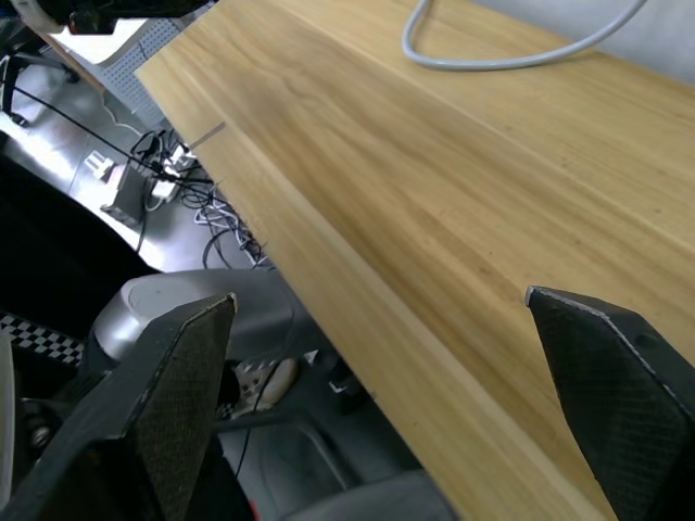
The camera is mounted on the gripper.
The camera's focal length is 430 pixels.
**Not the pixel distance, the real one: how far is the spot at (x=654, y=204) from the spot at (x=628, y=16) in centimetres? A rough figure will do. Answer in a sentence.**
distance from the spot at (x=654, y=204) to the spot at (x=628, y=16) is roughly 14 cm

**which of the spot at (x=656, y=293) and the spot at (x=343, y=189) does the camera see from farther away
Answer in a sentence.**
Between the spot at (x=656, y=293) and the spot at (x=343, y=189), the more distant from the lens is the spot at (x=343, y=189).

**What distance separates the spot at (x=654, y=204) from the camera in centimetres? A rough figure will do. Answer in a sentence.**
In camera coordinates, the spot at (x=654, y=204) has a depth of 25 cm.

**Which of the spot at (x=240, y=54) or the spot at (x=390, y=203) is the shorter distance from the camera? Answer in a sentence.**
Of the spot at (x=240, y=54) and the spot at (x=390, y=203), nearest the camera position is the spot at (x=390, y=203).

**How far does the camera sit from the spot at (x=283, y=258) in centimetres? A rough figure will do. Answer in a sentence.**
Judging by eye, the spot at (x=283, y=258) is 30 cm from the camera.

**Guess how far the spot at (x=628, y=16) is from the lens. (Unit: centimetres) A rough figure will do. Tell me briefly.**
The spot at (x=628, y=16) is at a depth of 28 cm.

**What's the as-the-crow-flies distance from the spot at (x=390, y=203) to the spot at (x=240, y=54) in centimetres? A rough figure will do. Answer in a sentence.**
The real-world distance between the spot at (x=390, y=203) and the spot at (x=240, y=54) is approximately 26 cm.

